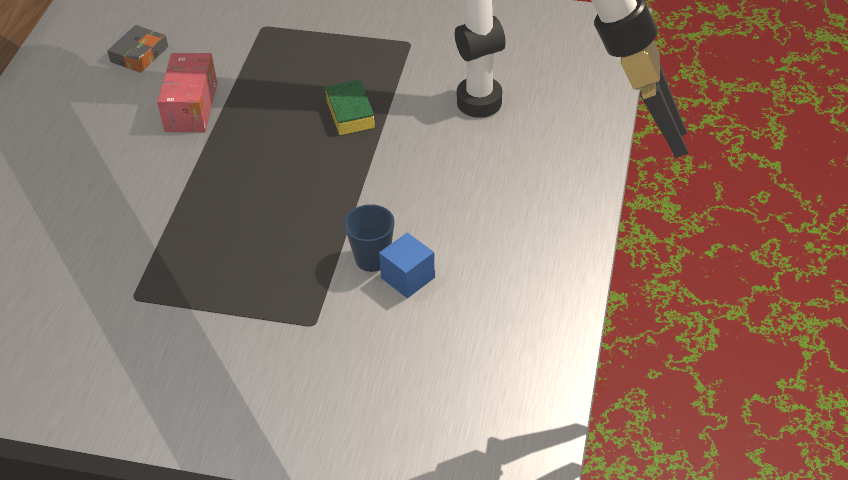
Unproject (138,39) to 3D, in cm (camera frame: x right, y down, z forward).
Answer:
(-51.6, -36.3, 222.4)

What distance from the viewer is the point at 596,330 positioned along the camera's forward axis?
1778mm

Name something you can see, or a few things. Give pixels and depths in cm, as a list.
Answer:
- block [407,265]: 179.5 cm
- box [187,92]: 205.7 cm

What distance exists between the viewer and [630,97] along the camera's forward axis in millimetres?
2124

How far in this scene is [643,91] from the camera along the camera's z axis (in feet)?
4.71

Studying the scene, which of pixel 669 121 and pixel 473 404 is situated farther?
pixel 473 404

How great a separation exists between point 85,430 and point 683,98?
1.89m

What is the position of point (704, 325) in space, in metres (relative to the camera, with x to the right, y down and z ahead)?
(0.590, 0.180, 2.587)

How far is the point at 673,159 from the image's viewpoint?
9.620ft

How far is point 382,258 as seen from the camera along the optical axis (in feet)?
5.96

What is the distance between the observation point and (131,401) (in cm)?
171.3

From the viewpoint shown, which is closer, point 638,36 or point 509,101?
point 638,36

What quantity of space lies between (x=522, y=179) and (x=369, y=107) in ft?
0.96

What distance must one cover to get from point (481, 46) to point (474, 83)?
0.09 meters

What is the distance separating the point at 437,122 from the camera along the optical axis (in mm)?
2093

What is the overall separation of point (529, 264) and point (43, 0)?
3.625 feet

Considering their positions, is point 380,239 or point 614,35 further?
point 380,239

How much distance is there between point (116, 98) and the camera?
7.079 feet
